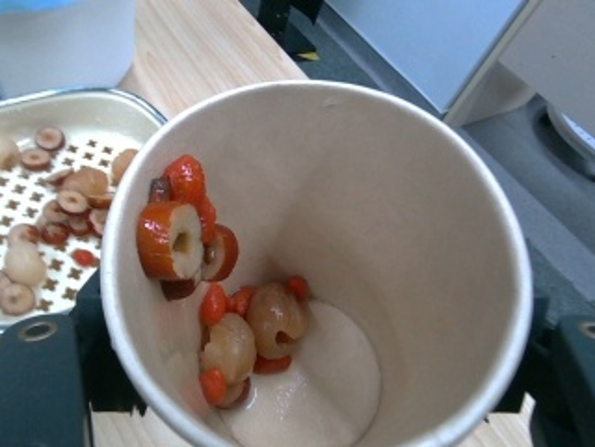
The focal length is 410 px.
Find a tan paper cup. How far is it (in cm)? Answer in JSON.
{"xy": [357, 198], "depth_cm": 11.8}
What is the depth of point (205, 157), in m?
0.097
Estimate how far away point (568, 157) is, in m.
1.636
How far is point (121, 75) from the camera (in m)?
0.443
